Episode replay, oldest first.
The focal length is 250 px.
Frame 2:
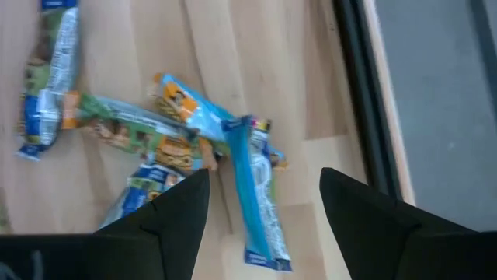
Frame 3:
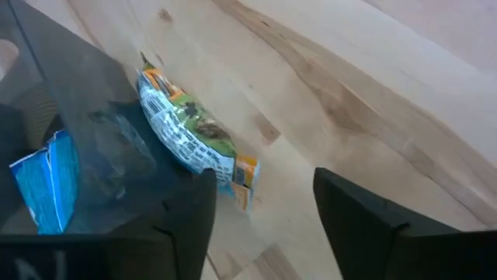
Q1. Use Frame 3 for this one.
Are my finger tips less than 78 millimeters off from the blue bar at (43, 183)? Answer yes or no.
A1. no

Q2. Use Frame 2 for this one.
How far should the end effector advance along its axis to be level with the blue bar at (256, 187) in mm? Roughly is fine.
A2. 58 millimeters

